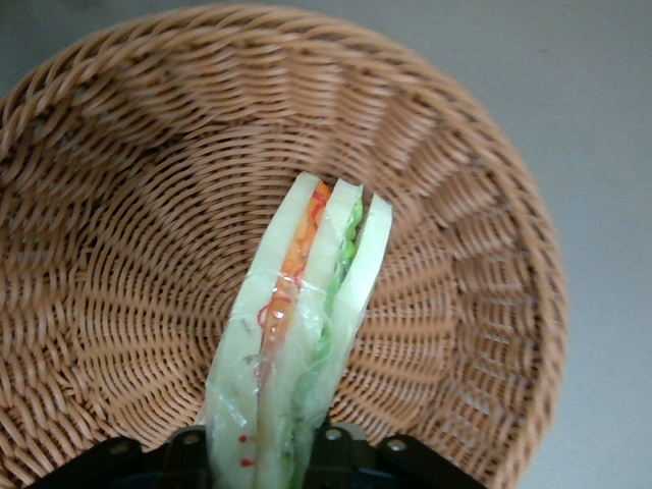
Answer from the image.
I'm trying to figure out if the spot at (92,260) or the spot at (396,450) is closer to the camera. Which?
the spot at (396,450)
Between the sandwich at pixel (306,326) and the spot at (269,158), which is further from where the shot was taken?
the spot at (269,158)
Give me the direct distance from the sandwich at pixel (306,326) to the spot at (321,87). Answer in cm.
11.1 cm
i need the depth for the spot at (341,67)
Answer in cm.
17.4 cm
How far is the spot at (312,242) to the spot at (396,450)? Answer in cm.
8.6 cm
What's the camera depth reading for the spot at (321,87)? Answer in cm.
18.4 cm
